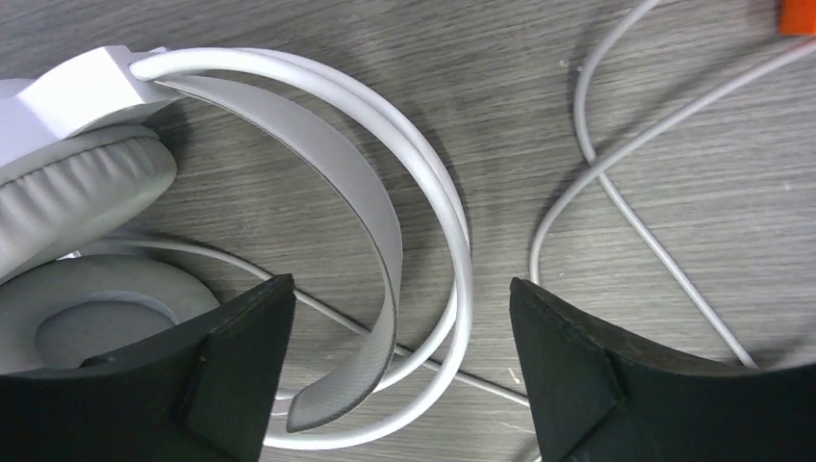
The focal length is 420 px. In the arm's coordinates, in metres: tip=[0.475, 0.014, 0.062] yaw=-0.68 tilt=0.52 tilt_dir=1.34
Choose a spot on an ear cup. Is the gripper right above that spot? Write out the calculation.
Ear cup: pixel (83, 183)
Where the gripper would land: (423, 239)
Offset right in the picture ≈ -0.100 m
Offset up in the picture ≈ 0.038 m
Picture right, in the arm's axes = (cos(yaw), sin(yaw)) = (cos(-0.68), sin(-0.68)) = (0.778, -0.629)
Picture up, in the arm's axes = (-sin(yaw), cos(yaw)) = (0.629, 0.778)
Move = offset right × picture right + offset up × picture up = -0.100 × (0.778, -0.629) + 0.038 × (0.629, 0.778) = (-0.054, 0.092) m
Target = tip + move = (0.475, 0.014) + (-0.054, 0.092) = (0.421, 0.106) m
Length of the move = √((-0.054)² + 0.092²) = 0.107 m
Lined up (within 0.02 m)? 0.107 ≥ 0.02, so no
